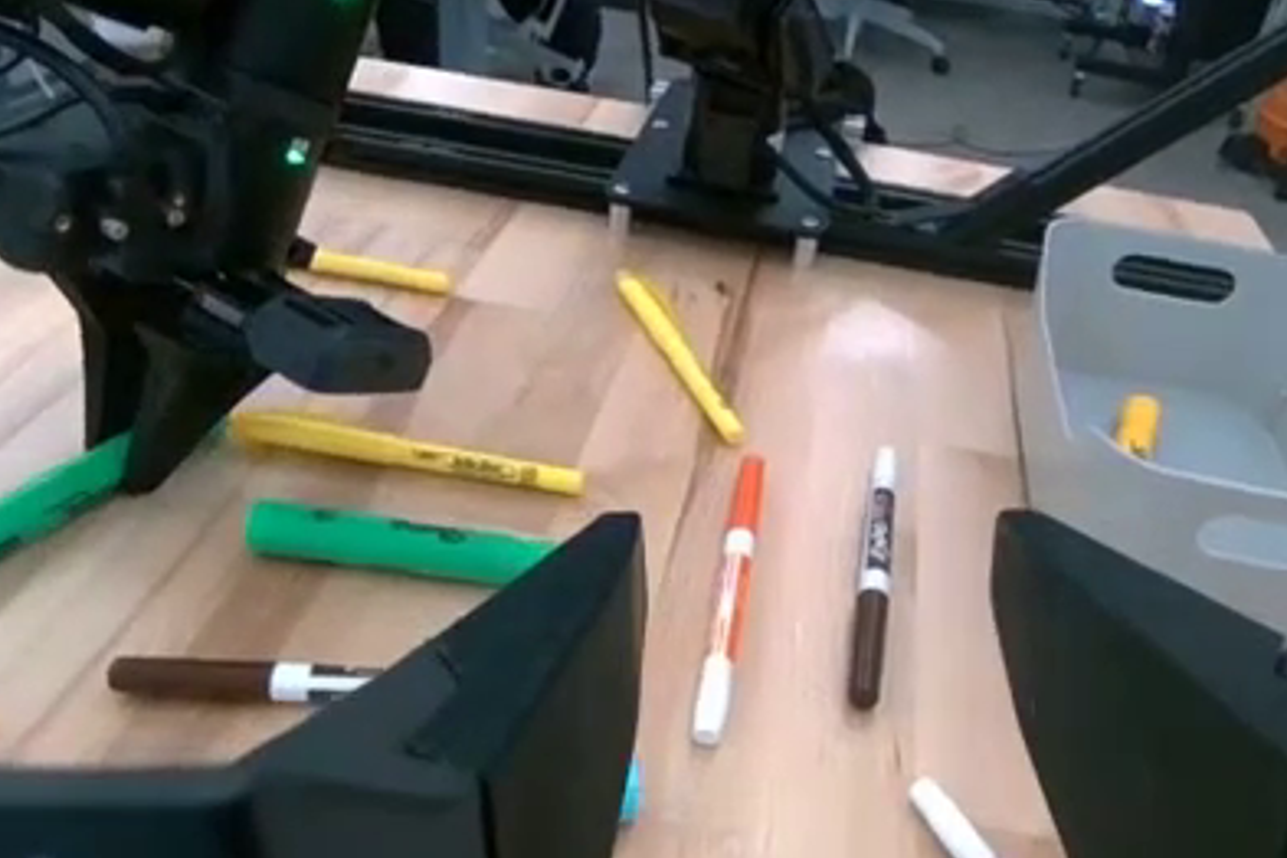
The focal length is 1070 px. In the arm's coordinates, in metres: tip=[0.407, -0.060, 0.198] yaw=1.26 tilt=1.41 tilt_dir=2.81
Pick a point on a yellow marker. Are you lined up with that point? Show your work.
Yellow marker: at (270, 427)
Where the gripper would land, going straight down: below the picture
Offset right in the picture ≈ -0.168 m
Offset up in the picture ≈ 0.268 m
Picture right, in the arm's axes = (cos(yaw), sin(yaw)) = (cos(1.26), sin(1.26)) = (0.306, 0.952)
Picture up, in the arm's axes = (-sin(yaw), cos(yaw)) = (-0.952, 0.306)
Move = offset right × picture right + offset up × picture up = -0.168 × (0.306, 0.952) + 0.268 × (-0.952, 0.306) = (-0.307, -0.078) m
New position = tip + move = (0.407, -0.060) + (-0.307, -0.078) = (0.100, -0.138) m
Length of the move = √((-0.307)² + (-0.078)²) = 0.317 m
Lined up (within 0.02 m)? 0.317 ≥ 0.02, so no
